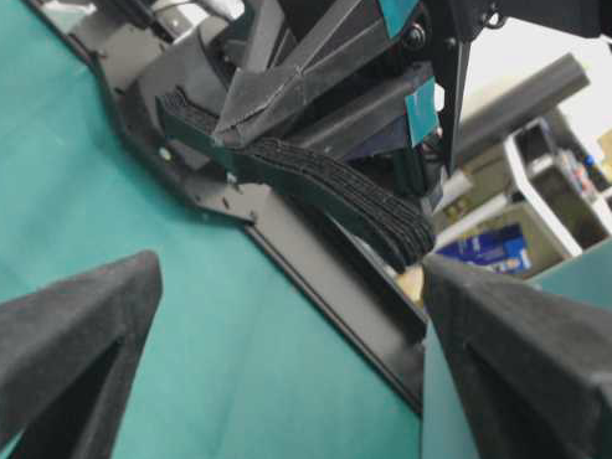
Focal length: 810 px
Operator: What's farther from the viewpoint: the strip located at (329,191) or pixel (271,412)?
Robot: My answer is pixel (271,412).
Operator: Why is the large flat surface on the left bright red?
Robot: It isn't red; the large flat surface on the left is teal green.
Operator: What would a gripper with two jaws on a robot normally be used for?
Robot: Grasping and holding objects
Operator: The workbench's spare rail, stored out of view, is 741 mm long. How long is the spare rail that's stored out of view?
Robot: The spare rail is 741 mm long.
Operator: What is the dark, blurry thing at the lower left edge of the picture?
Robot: A gripper finger
